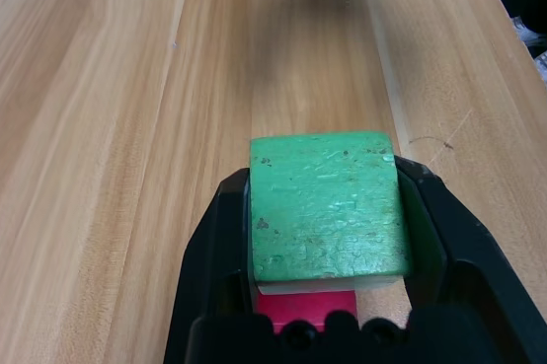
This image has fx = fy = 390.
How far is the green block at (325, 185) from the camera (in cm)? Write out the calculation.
Actual span ≈ 4.2 cm
Opposite edges: (322, 134), (331, 277)
Span in the image = √((331 - 322)² + (277 - 134)²) = 143 px
Distance = focal length · actual span / span in the image = 390 · 4.2 / 143 = 11.5 cm
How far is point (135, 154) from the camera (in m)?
0.224
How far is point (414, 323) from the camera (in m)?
0.061
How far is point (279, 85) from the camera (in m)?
0.243
